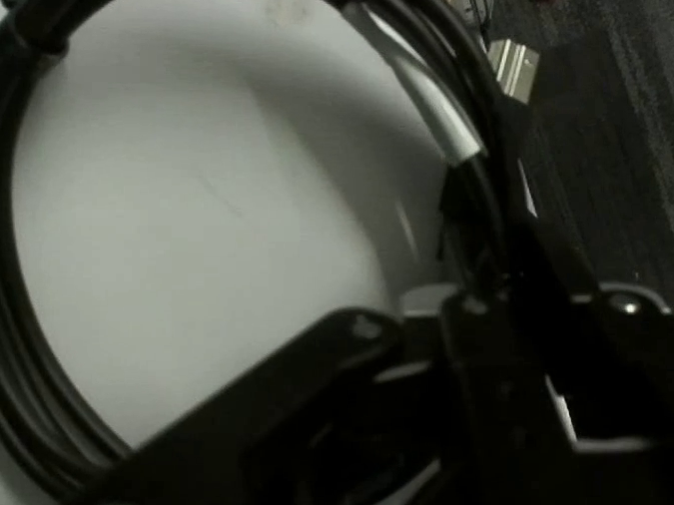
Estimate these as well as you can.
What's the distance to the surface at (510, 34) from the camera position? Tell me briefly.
The z-distance from the camera to the surface at (510, 34) is 6.3 ft.
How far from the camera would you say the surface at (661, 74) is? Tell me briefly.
In camera coordinates, the surface at (661, 74) has a depth of 5.9 ft.
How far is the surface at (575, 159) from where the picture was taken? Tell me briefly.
The surface at (575, 159) has a depth from the camera of 6.2 ft.
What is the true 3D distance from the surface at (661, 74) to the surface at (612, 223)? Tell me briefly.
The straight-line distance between the surface at (661, 74) and the surface at (612, 223) is 1.3 ft.
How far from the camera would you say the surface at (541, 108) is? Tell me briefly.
In camera coordinates, the surface at (541, 108) has a depth of 6.2 ft.
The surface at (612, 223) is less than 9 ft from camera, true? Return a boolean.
true
